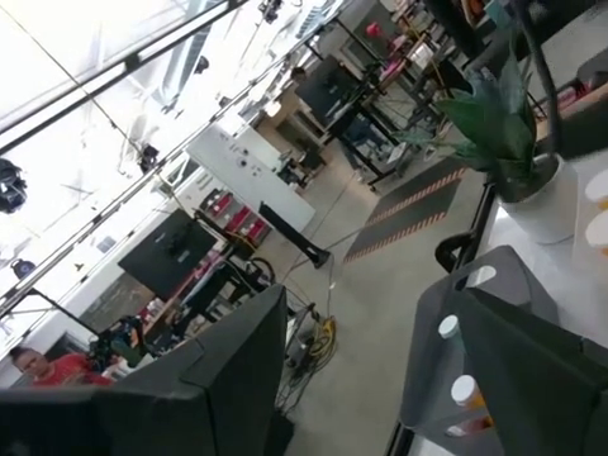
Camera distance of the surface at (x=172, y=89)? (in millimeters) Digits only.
4917
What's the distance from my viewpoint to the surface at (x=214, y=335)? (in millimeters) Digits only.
77
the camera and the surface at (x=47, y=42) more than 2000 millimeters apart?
yes
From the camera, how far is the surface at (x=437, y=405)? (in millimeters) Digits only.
391
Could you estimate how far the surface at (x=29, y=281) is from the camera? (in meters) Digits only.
4.199
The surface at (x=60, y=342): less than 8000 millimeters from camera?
yes
